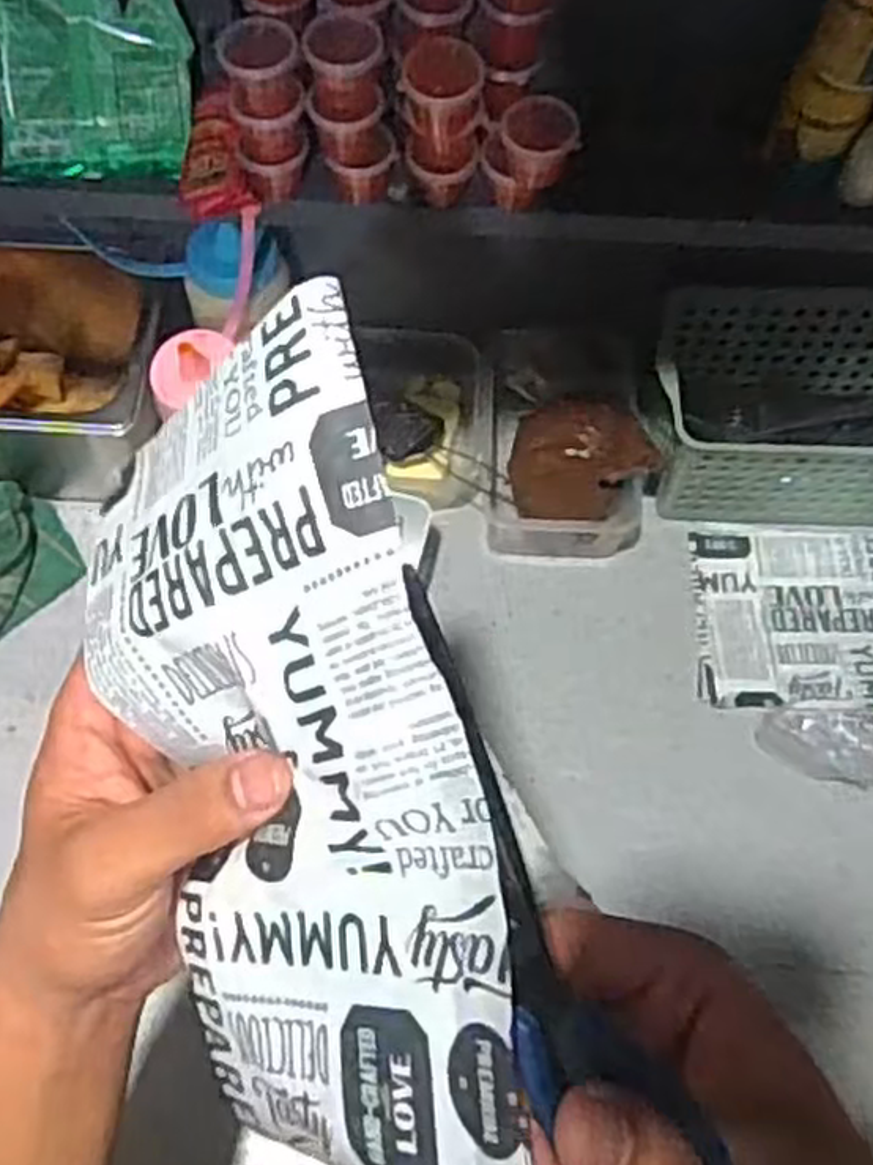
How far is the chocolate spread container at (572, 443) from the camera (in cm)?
77.1
